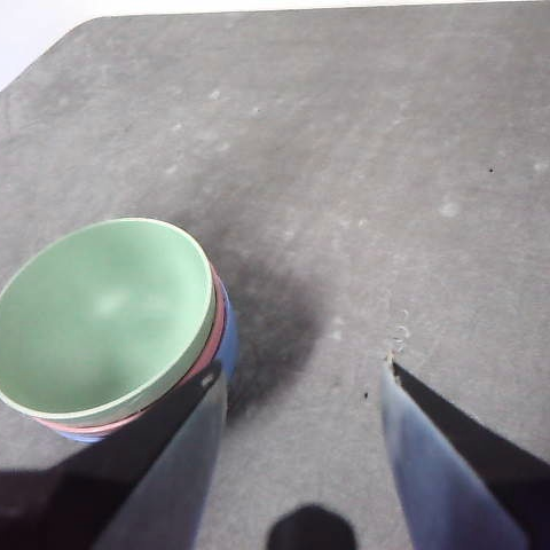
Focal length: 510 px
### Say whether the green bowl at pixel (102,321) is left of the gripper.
Yes.

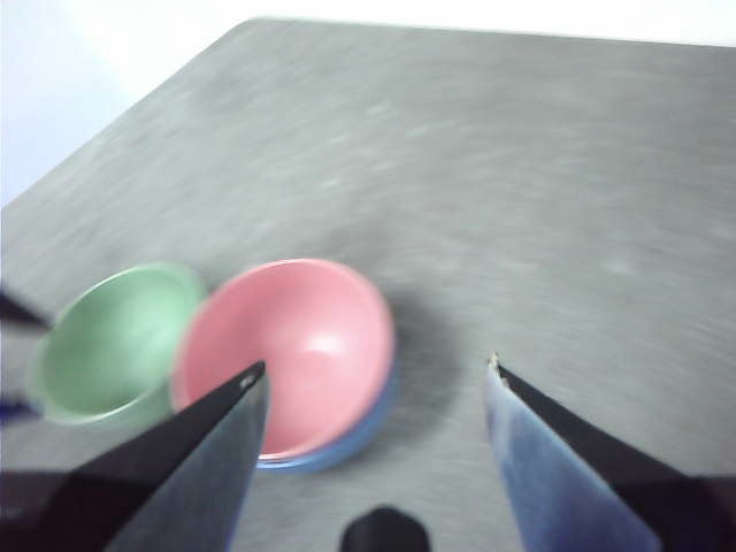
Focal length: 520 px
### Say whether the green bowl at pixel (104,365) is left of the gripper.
Yes.

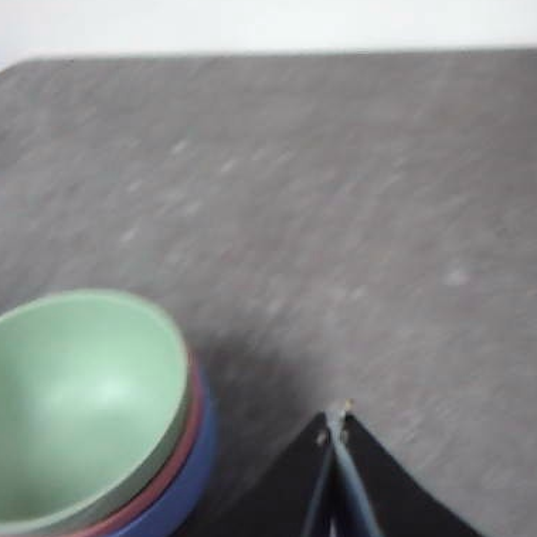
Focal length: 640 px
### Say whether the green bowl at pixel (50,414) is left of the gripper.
Yes.

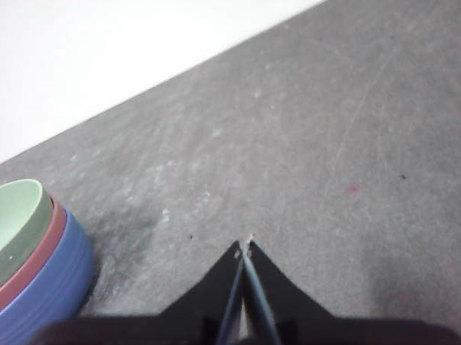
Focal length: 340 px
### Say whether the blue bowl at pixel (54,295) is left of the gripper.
Yes.

